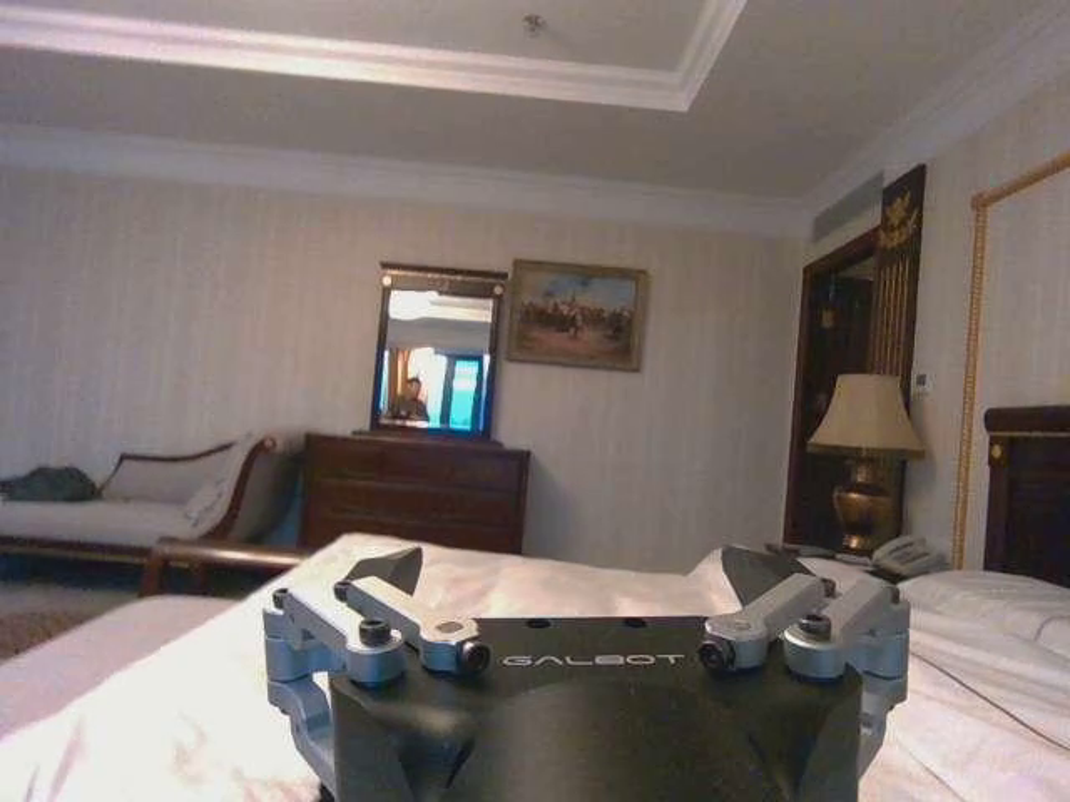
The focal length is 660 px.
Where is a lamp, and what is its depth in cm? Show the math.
Pixel: (866, 426)
Opposite edges: (839, 377), (890, 517)
Apparent size = sqrt((890 - 839)^2 + (517 - 377)^2) = 149 px
True size: about 57.4 cm
Depth = focal length * true size / apparent size = 660 * 57.4 / 149 = 254.3 cm
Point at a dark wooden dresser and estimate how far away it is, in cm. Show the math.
Pixel: (437, 492)
Opposite edges: (304, 490), (525, 495)
Apparent size = sqrt((525 - 304)^2 + (495 - 490)^2) = 221 px
True size: about 110.6 cm
Depth = focal length * true size / apparent size = 660 * 110.6 / 221 = 330.3 cm
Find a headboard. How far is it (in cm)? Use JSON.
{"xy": [1027, 535], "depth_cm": 197.1}
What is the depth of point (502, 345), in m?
3.808
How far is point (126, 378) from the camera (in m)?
3.723
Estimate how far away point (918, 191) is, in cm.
274.4
